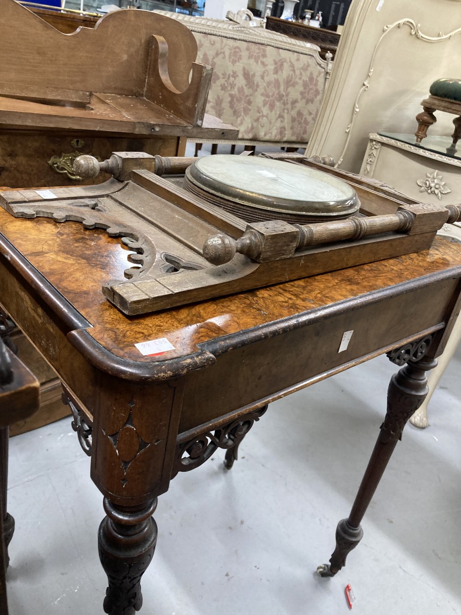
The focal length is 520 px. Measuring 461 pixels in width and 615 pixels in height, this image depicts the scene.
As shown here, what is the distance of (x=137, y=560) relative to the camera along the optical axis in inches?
28.4

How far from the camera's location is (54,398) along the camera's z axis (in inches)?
67.2

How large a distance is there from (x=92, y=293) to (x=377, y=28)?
1589 millimetres

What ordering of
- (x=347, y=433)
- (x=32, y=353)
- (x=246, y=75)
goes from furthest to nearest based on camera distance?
(x=246, y=75), (x=347, y=433), (x=32, y=353)

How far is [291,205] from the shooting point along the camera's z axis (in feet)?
2.86

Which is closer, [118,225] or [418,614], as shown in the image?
[118,225]

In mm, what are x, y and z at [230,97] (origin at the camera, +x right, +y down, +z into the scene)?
(-1, -1134, 2816)

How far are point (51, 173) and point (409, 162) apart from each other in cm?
119

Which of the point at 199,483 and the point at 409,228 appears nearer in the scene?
the point at 409,228

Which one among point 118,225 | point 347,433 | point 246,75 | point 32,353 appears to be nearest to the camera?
point 118,225

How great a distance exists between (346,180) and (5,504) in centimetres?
111

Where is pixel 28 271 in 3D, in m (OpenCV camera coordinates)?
(-0.27, -0.05, 0.70)

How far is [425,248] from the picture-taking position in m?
1.07

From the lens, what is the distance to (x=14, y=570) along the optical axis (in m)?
1.29

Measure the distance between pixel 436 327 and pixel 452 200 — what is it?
31.4 inches

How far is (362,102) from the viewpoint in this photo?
192 centimetres

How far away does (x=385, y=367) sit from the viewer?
2457 mm

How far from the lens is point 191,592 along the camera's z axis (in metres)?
1.30

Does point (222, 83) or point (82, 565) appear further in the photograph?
point (222, 83)

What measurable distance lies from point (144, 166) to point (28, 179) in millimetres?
542

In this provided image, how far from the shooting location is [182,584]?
1319 millimetres

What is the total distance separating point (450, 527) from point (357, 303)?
47.0 inches

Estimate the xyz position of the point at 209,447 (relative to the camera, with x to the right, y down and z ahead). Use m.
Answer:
(-0.03, 0.20, 0.76)
